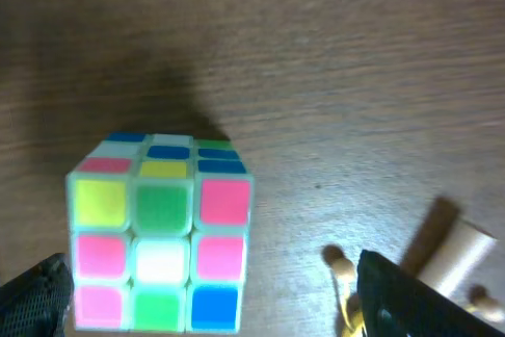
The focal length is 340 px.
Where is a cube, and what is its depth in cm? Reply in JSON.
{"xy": [161, 186], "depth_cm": 10.2}
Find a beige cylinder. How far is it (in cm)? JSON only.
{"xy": [469, 243], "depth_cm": 16.3}
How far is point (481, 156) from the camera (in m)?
0.167
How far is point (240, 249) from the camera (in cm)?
10.9
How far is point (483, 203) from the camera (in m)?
0.174
